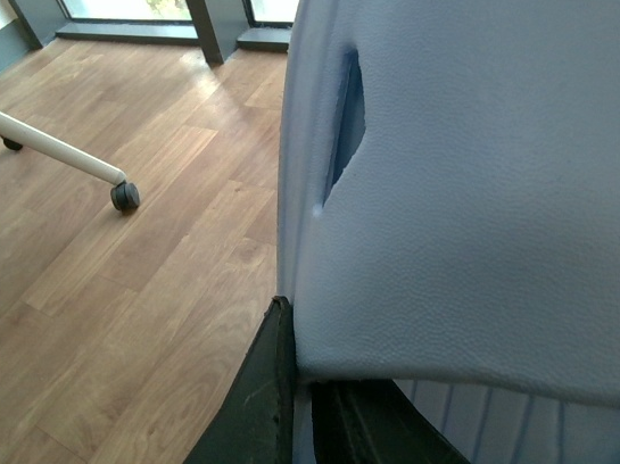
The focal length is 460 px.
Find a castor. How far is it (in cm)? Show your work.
Position in the image: (125, 196)
Edges: (121, 183), (129, 210)
Size in pixels = √((129 − 121)² + (210 − 183)²) = 28 px
True size ≈ 5.9 cm
Distance from the camera = focal length × true size / size in pixels = 460 × 5.9 / 28 = 96.9 cm
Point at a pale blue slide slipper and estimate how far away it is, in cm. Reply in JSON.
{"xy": [461, 154], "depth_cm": 6.3}
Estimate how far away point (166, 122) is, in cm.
118.5
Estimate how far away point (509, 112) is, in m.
0.063
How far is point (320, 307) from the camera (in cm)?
7.2
